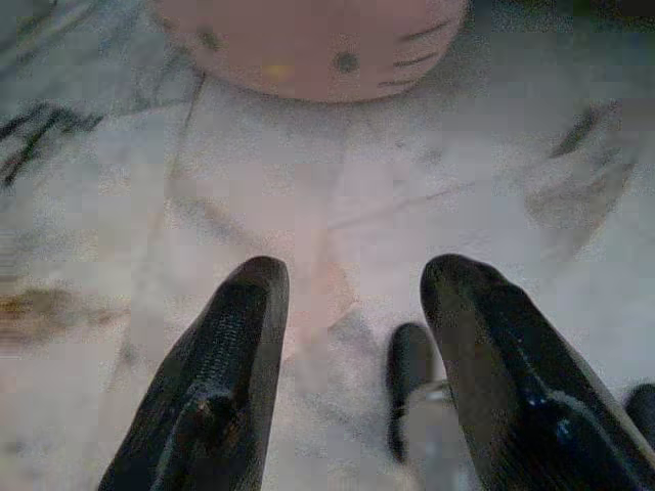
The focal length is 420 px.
In this image, the depth of the point at (539, 331) is roughly 6.5 centimetres.
Measured point to point, the point at (37, 311) and the point at (539, 331) are 78.4 centimetres apart.
The point at (220, 222) appears at a camera distance of 64.4 centimetres.
Between the point at (138, 24) and the point at (315, 193), the nearer to the camera turns out to be the point at (315, 193).
The point at (606, 157) sits 63.6 centimetres from the camera.
The camera is separated from the point at (189, 189) by 65.8 centimetres.
The distance from the camera to the point at (37, 311) is 65.9 centimetres.
The estimated distance from the point at (220, 222) to the point at (138, 24) is 44.6 centimetres.
